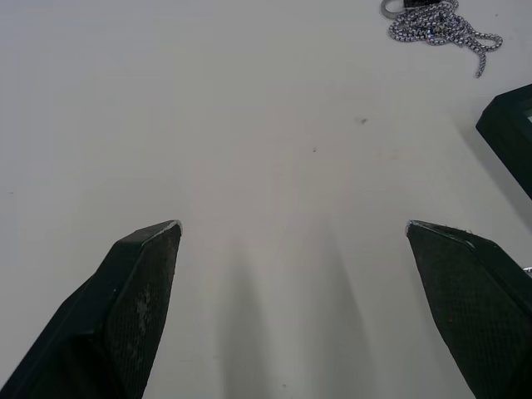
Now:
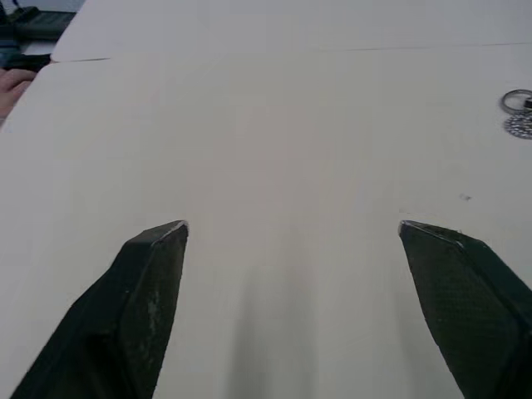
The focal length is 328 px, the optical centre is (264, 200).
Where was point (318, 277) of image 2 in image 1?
[224, 259]
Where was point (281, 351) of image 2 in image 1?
[199, 353]
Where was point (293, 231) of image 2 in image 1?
[190, 217]
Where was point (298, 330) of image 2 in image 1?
[213, 325]
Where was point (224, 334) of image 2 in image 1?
hidden
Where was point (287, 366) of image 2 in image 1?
[208, 368]
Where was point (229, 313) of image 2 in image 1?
hidden
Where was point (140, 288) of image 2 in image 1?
on the gripper
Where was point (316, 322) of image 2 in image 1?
[230, 311]
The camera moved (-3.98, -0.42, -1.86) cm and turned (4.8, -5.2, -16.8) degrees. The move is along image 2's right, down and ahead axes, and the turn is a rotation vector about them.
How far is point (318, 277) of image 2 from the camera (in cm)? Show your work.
Match in image 1: (224, 259)
Lens distortion: small
With the camera's turn undone = (224, 259) rotated by (-4.8, 5.2, 16.8) degrees = (234, 277)
Disparity in x = 234 − 318 = -84 px
Pixels from centre = 234 − 264 = -30 px
Depth = (focal length × move right − pixels from centre × move ahead) ÷ disparity = (328 × (-3.98) − (-30) × (-1.86)) ÷ (-84) = (-1305.44 − 55.8) ÷ (-84) = -1361.24 ÷ (-84) = 16.2 cm
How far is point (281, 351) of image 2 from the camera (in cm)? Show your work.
Match in image 1: (199, 353)
Lens distortion: small
With the camera's turn undone = (199, 353) rotated by (-4.8, 5.2, 16.8) degrees = (181, 362)
Disparity in x = 181 − 281 = -100 px
Pixels from centre = 181 − 264 = -83 px
Depth = (focal length × move right − pixels from centre × move ahead) ÷ disparity = (328 × (-3.98) − (-83) × (-1.86)) ÷ (-100) = (-1305.44 − 154.38) ÷ (-100) = -1459.82 ÷ (-100) = 14.6 cm
